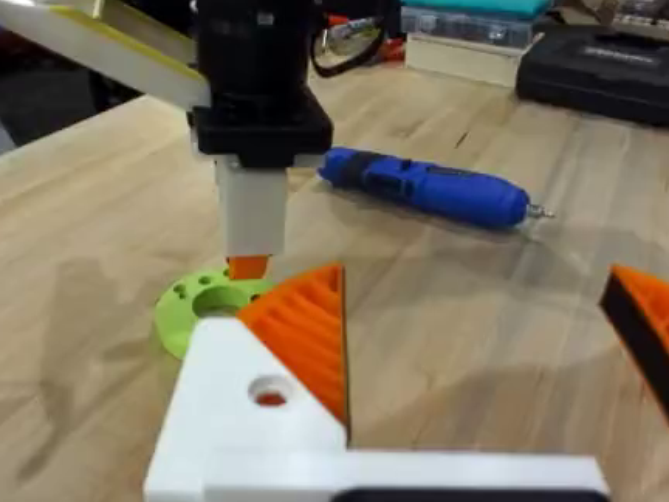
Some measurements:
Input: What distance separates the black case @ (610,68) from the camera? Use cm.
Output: Approximately 74.4 centimeters.
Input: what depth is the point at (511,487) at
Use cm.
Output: Estimated at 8.4 centimeters.
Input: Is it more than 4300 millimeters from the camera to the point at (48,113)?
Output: No.
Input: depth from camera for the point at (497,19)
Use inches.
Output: About 32.7 inches.
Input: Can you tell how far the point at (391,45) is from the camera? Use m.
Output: The camera is 0.935 meters from the point at (391,45).
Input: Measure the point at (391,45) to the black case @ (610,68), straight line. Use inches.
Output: Looks like 13.7 inches.
